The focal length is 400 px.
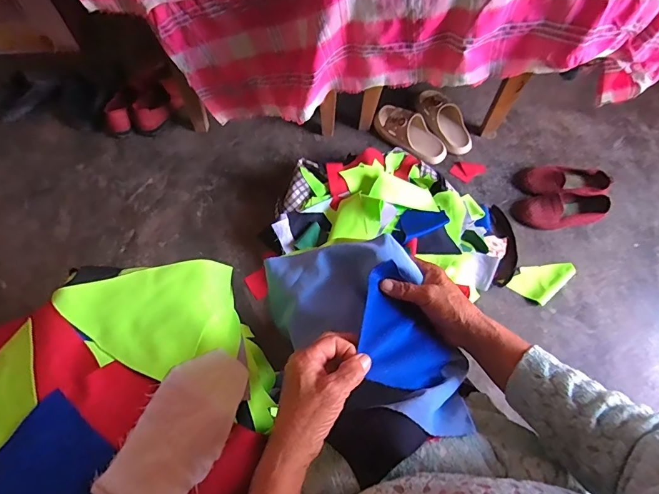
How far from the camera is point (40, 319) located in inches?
17.54

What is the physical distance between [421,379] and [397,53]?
0.601 m

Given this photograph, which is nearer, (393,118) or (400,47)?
(400,47)

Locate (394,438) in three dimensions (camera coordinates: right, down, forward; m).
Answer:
(0.061, 0.180, 0.380)

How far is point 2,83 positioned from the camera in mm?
1118

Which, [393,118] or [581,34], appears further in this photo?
[393,118]

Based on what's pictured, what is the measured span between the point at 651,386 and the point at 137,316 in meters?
1.038

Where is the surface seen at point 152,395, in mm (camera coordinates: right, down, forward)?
(-185, 155, 421)

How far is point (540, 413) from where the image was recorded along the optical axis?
0.395 metres

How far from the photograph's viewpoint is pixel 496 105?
99.9 cm

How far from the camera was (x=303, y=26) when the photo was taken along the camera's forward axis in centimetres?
75.4

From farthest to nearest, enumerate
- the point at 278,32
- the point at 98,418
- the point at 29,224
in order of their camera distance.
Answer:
the point at 29,224 → the point at 278,32 → the point at 98,418

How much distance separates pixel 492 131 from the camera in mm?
1128

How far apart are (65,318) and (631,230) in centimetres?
120.2

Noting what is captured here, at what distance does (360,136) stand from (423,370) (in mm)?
812

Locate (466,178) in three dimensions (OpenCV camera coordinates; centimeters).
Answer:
(36.8, -18.4, 107.6)

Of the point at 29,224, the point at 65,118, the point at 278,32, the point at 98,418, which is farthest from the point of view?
the point at 65,118

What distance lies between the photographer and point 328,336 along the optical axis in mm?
386

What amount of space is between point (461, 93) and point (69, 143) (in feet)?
3.568

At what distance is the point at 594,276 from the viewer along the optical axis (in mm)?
967

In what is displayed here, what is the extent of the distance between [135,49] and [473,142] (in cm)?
100.5

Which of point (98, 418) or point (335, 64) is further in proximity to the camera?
point (335, 64)

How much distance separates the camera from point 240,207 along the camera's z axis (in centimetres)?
100.1
